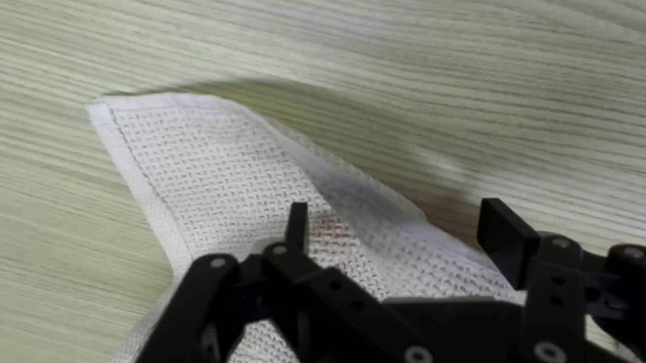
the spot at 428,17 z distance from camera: 0.15 m
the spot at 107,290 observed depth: 0.25 m
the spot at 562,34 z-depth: 0.15 m
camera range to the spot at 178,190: 0.20 m
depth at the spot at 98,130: 0.19 m
